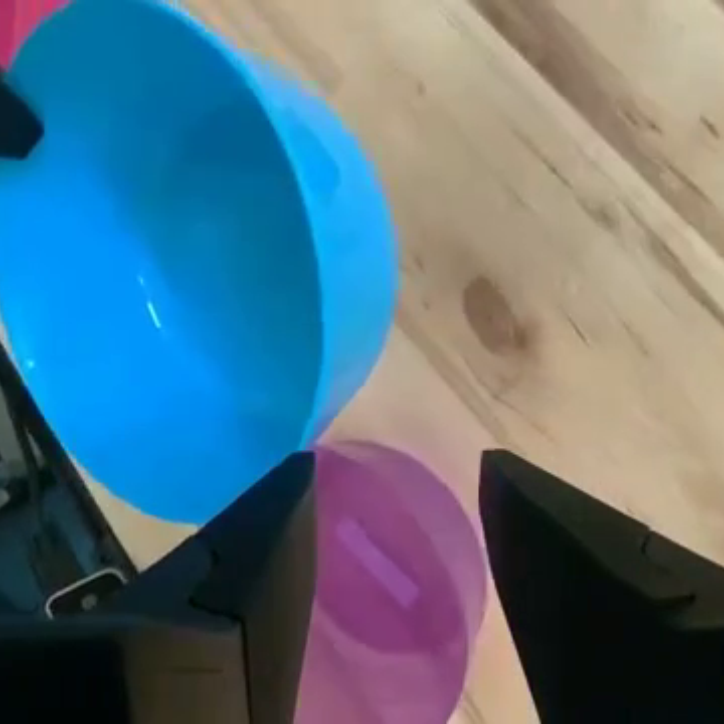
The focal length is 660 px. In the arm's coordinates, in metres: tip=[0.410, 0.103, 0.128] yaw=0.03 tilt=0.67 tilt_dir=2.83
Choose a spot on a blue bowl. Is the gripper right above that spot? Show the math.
Blue bowl: pixel (194, 250)
Spot straight below the gripper: (622, 373)
Error right in the image ≈ -0.094 m
Error up in the image ≈ 0.039 m
Image right, in the arm's axes = (cos(yaw), sin(yaw)) = (cos(0.03), sin(0.03)) = (1.000, 0.030)
Image up, in the arm's axes = (-sin(yaw), cos(yaw)) = (-0.030, 1.000)
Move = error right × image right + error up × image up = -0.094 × (1.000, 0.030) + 0.039 × (-0.030, 1.000) = (-0.095, 0.036) m
Goal = tip + move = (0.410, 0.103) + (-0.095, 0.036) = (0.315, 0.139) m
Length of the move = √((-0.095)² + 0.036²) = 0.102 m
Lined up (within 0.02 m)? 0.102 ≥ 0.02, so no
